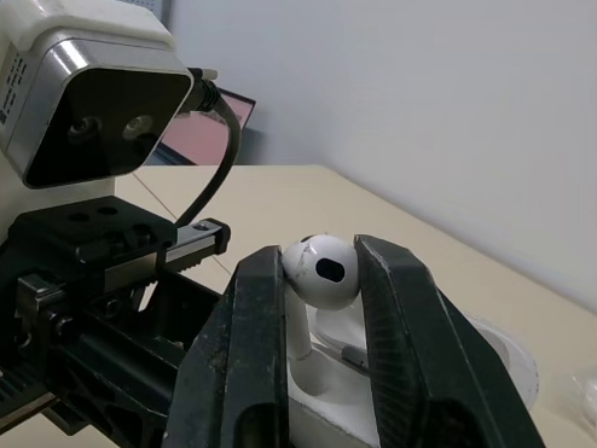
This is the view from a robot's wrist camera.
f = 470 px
farther of the point at x=457, y=366 and the point at x=132, y=217	the point at x=132, y=217
depth at the point at x=516, y=280	63.9 centimeters
straight-line distance the point at x=187, y=366 to the point at x=102, y=413	5.8 centimeters
the point at x=132, y=217 to the point at x=161, y=44 straight line	5.2 centimeters
real distance the point at x=457, y=366 to the point at x=30, y=349	10.9 centimeters
farther of the point at x=187, y=366 and the point at x=30, y=349	the point at x=30, y=349
